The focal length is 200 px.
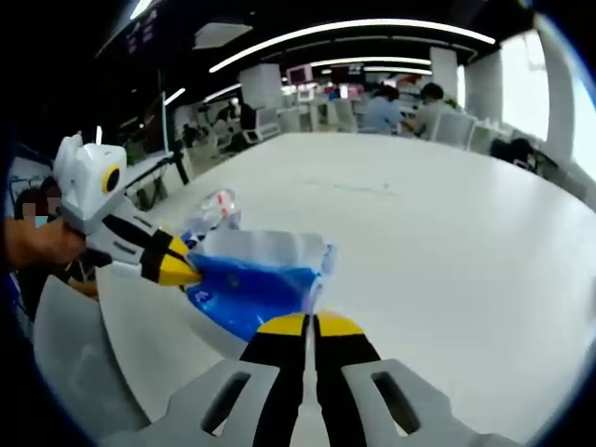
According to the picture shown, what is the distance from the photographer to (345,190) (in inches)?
17.14

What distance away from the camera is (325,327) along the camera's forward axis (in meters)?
0.089

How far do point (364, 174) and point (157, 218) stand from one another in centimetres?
62.3

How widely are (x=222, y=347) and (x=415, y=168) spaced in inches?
24.21

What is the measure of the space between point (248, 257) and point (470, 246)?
337 millimetres

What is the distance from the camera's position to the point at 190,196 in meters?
0.564

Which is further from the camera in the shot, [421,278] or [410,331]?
[421,278]

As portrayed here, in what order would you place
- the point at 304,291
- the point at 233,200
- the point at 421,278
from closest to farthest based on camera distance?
the point at 304,291 → the point at 421,278 → the point at 233,200

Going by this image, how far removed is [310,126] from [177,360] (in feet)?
13.134

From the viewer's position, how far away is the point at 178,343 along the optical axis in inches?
7.33

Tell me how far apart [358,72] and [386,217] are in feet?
10.710

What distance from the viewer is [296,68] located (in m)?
2.655

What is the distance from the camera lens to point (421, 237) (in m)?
0.285

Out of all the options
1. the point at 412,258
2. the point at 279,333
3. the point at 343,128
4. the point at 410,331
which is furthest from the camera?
the point at 343,128

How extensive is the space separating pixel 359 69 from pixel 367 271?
11.145ft

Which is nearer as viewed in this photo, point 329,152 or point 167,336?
point 167,336

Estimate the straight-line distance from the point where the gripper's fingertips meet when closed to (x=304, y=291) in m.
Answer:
0.017

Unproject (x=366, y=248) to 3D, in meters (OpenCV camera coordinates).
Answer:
(0.090, 0.033, 0.288)

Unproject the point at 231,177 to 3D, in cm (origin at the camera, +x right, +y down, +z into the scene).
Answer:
(-25.5, -16.6, 62.1)

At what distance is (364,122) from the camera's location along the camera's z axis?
1.989m

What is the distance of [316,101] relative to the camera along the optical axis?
319.7cm

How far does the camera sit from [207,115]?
4.648 m

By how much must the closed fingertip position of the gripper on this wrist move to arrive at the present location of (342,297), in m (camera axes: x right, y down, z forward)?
(0.032, 0.032, 0.101)

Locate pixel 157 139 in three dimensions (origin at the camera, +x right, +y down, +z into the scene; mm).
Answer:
(-585, -342, 554)

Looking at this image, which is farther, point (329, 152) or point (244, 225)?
point (329, 152)

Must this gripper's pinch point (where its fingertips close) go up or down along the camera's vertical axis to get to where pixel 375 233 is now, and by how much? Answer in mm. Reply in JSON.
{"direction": "up", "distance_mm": 44}

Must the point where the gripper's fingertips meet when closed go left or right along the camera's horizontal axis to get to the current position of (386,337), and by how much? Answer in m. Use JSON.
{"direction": "right", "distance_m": 0.075}
